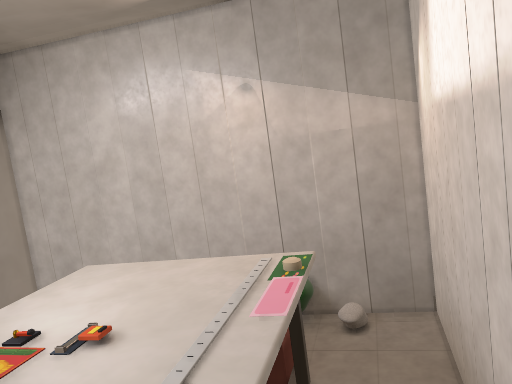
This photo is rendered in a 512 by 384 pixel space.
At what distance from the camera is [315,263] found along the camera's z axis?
10.551 ft

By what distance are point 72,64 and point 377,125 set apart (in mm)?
2447

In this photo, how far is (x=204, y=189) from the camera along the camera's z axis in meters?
3.351

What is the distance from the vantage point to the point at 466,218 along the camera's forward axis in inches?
66.64

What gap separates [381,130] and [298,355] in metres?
1.586

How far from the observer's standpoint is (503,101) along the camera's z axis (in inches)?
42.78

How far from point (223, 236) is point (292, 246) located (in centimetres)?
54.9

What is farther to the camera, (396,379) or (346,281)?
(346,281)

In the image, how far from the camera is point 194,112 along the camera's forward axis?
129.01 inches

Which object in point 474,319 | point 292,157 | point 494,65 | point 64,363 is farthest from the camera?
point 292,157

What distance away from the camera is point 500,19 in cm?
104.4

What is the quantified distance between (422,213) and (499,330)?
65.95 inches

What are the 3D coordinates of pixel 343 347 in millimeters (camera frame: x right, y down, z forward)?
(555, 986, 2724)

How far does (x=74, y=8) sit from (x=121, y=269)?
5.684 ft

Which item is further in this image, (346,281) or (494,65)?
(346,281)

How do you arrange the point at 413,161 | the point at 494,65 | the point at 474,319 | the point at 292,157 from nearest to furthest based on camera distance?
1. the point at 494,65
2. the point at 474,319
3. the point at 413,161
4. the point at 292,157

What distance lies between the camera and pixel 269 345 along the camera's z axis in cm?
132.4

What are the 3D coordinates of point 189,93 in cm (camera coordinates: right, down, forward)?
(-50.5, -74.9, 326.4)

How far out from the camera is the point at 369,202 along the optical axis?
10.006ft

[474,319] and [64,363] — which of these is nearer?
[64,363]

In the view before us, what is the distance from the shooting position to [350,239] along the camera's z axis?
3.123 metres

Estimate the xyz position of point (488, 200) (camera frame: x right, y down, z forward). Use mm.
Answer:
(721, 26, 1333)

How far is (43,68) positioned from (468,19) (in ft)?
10.857
